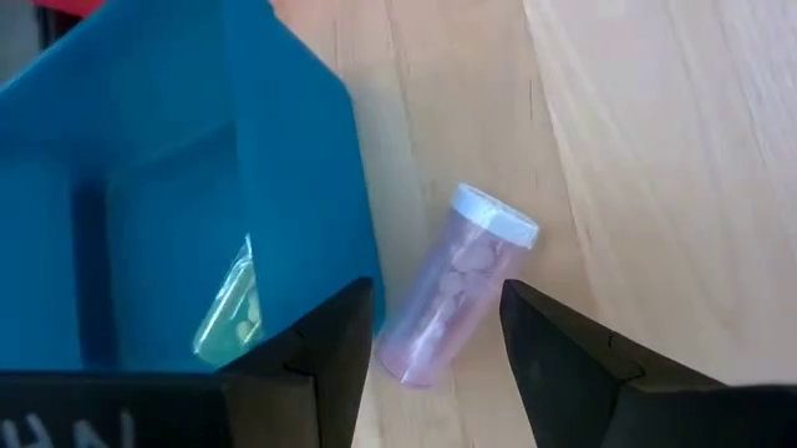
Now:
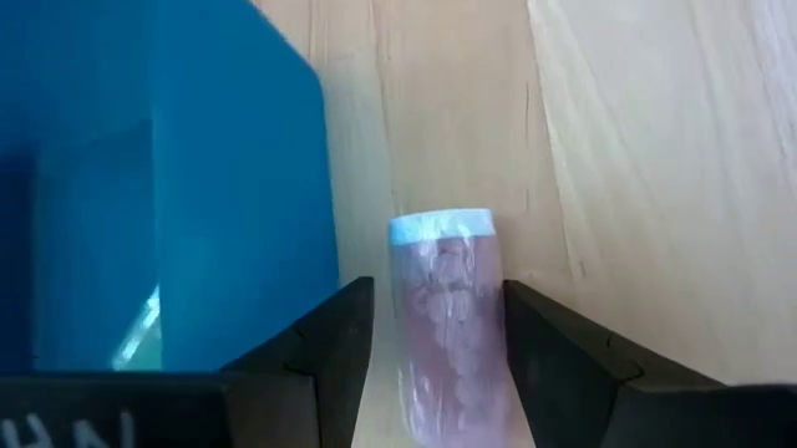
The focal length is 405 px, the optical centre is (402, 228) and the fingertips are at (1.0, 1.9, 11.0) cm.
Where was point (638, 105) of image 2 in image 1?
[631, 95]
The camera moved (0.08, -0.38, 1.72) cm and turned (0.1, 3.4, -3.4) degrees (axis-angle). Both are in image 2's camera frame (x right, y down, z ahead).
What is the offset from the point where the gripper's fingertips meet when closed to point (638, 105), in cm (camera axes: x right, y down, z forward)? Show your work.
Same point in image 1: (631, 95)
Lens distortion: small
With the camera's turn undone = (631, 95) rotated by (-0.1, -3.4, 3.4) degrees = (607, 113)
Disparity in x = 607 - 638 = -31 px
Pixels from centre = 607 - 402 = 205 px
Depth = (focal length · move right - pixels from centre · move ahead) / disparity = (405 · 0.08 - 205 · 1.72) / (-31) = (32.4 - 352.6) / (-31) = -320.2 / (-31) = 10.3 cm
Right of the camera = (x - centre x) · depth / focal length = (638 - 402) · 10.3 / 405 = 6.0 cm
Down from the camera = (y - centre y) · depth / focal length = (105 - 228) · 10.3 / 405 = -3.1 cm
Offset = (right, down, depth) - fingertips = (6.0, -3.1, 10.3) - (1.0, 1.9, 11.0) = (5.0, -5.0, -0.7) cm
Would closing now pinch that exact spot? no
